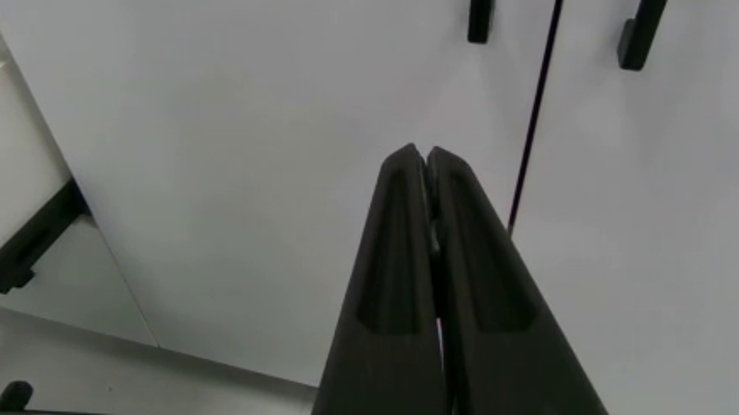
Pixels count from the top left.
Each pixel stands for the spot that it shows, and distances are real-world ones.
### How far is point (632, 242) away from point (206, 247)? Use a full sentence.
The actual distance between point (632, 242) and point (206, 247) is close to 0.363m.

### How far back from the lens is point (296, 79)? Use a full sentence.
Along the camera's viewing axis, point (296, 79) is 0.358m out.

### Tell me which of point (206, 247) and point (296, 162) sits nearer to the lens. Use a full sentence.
For point (206, 247) versus point (296, 162), closer to the camera is point (296, 162).

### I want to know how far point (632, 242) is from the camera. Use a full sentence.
Point (632, 242) is at a depth of 0.377m.

